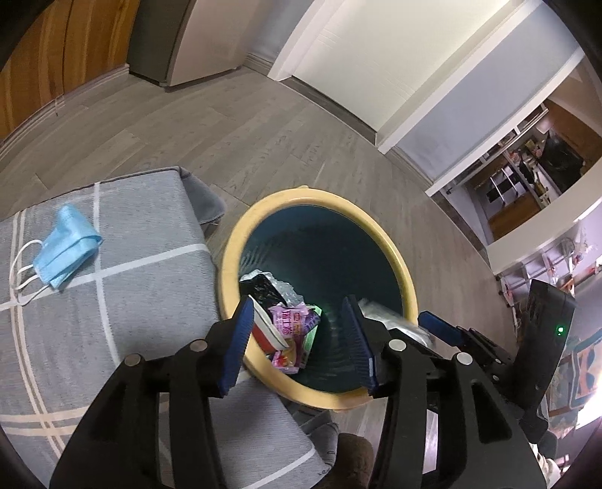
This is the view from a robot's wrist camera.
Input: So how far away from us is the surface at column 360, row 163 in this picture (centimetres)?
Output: 97.7
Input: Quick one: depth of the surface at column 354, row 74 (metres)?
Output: 1.095
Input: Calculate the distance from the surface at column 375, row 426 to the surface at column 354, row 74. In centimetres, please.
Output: 165.5
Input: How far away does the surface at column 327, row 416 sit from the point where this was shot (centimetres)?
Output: 32.9
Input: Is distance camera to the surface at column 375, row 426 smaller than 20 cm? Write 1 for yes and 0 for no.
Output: 0
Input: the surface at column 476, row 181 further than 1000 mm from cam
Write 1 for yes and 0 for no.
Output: 1
